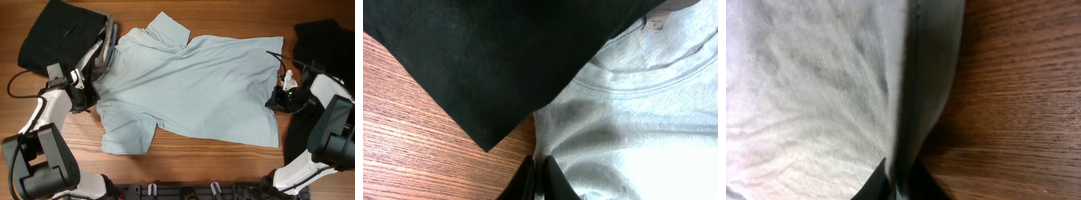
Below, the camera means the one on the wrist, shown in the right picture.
[request] Check whether the shirt near (809, 83) sits less than 5 cm away from the jaw tips.
(1) No (2) Yes
[reply] 1
